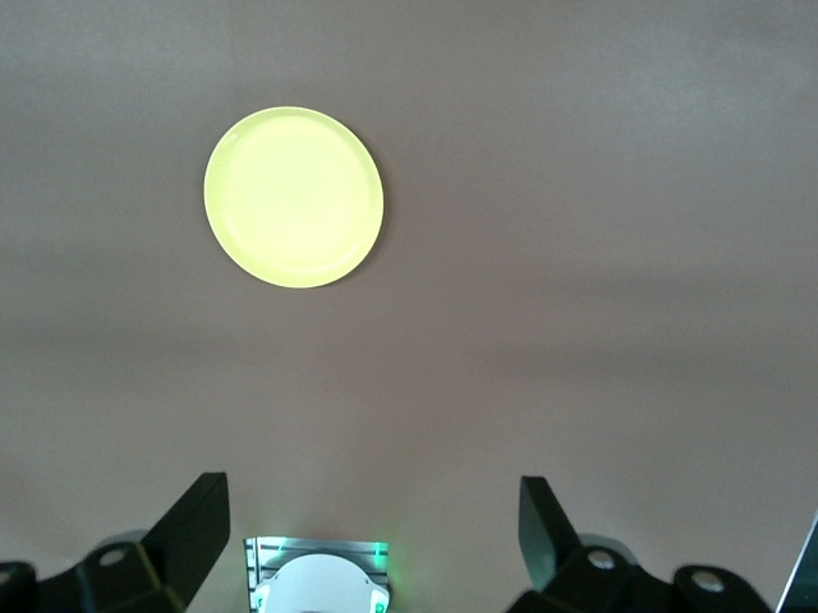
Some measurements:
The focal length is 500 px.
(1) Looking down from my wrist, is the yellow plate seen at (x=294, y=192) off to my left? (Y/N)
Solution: Y
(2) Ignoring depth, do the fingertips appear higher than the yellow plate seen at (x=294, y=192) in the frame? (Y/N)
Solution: N
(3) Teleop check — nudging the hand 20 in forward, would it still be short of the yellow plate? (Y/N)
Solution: N
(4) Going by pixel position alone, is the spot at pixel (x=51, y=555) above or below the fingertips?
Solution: below
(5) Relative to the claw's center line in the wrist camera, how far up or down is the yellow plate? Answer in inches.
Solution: up 5.5 in
